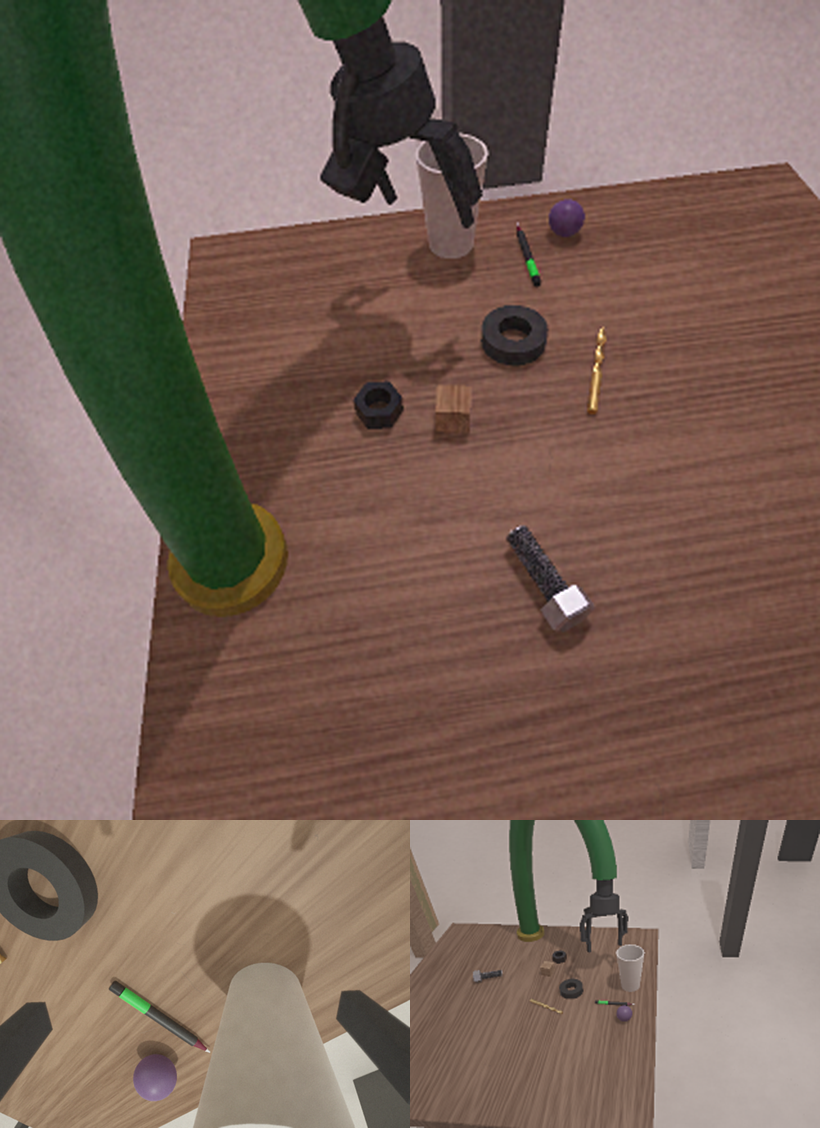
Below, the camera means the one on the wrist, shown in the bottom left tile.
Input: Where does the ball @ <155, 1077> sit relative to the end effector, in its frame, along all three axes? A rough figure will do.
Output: left 31 millimetres / down 133 millimetres / forward 107 millimetres
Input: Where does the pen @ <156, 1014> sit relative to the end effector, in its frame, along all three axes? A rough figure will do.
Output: left 28 millimetres / down 78 millimetres / forward 118 millimetres
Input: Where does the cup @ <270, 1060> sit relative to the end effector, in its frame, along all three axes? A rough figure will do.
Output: right 33 millimetres / down 35 millimetres / forward 17 millimetres
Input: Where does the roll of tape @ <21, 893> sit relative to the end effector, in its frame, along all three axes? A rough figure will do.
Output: left 109 millimetres / up 20 millimetres / forward 109 millimetres
